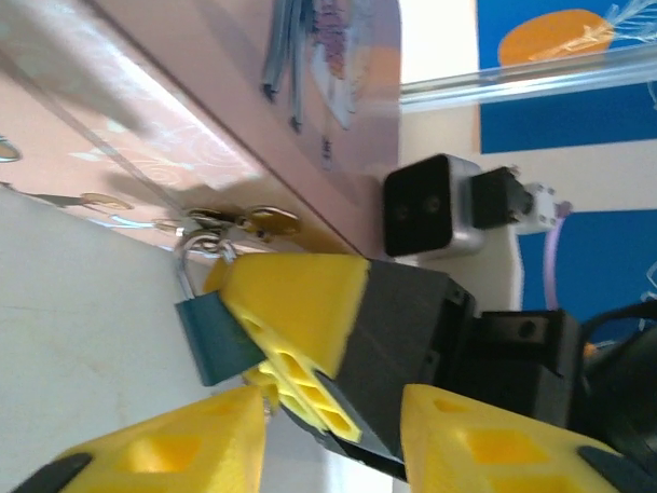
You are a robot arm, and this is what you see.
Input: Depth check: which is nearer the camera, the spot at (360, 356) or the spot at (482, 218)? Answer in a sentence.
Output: Of the two, the spot at (360, 356) and the spot at (482, 218), the one nearest the camera is the spot at (360, 356).
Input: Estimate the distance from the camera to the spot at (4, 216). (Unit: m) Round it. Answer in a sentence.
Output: The camera's distance to the spot at (4, 216) comes out to 0.12 m.
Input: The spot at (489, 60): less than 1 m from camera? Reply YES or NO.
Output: YES
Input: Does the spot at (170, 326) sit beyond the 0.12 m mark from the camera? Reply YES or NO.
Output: YES
